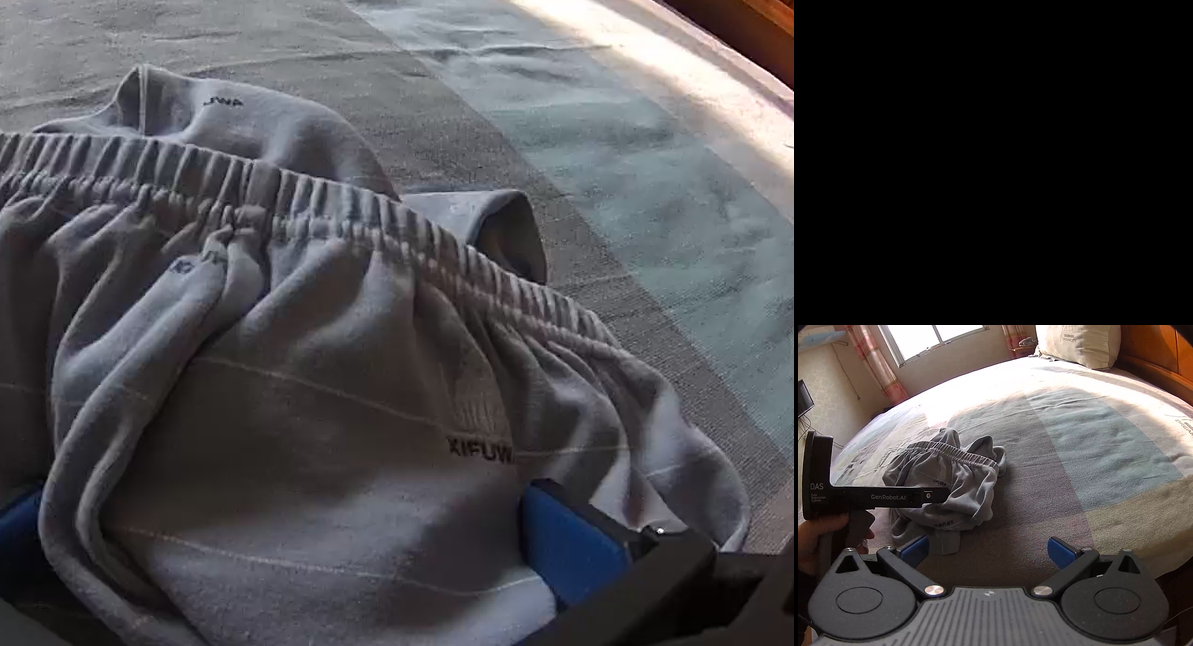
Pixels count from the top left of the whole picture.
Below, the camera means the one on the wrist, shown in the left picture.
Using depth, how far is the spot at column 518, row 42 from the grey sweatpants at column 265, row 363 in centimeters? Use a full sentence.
From the spot at column 518, row 42 to the grey sweatpants at column 265, row 363 it is 40.2 centimetres.

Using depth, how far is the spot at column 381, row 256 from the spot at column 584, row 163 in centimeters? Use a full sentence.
From the spot at column 381, row 256 to the spot at column 584, row 163 it is 24.5 centimetres.

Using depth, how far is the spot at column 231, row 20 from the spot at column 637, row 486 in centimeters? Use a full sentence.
From the spot at column 231, row 20 to the spot at column 637, row 486 it is 32.8 centimetres.

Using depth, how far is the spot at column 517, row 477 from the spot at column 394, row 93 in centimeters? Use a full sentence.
From the spot at column 517, row 477 to the spot at column 394, row 93 it is 25.2 centimetres.

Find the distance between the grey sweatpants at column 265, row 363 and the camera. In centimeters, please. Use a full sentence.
The range from the camera to the grey sweatpants at column 265, row 363 is 12.7 centimetres.

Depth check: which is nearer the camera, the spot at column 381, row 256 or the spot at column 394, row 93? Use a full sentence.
Of the spot at column 381, row 256 and the spot at column 394, row 93, the camera is closer to the spot at column 381, row 256.

